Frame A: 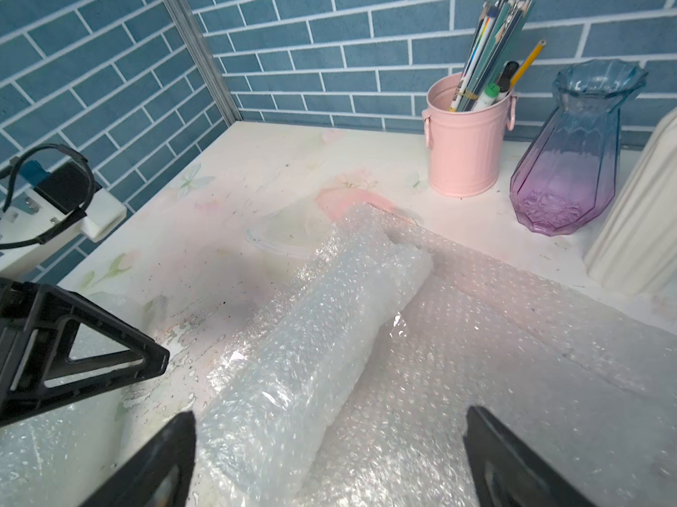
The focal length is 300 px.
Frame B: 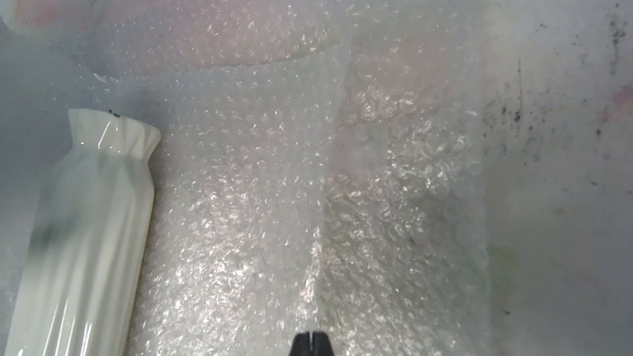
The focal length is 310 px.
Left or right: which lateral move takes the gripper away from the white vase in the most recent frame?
right
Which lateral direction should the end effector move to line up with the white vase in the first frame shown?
right
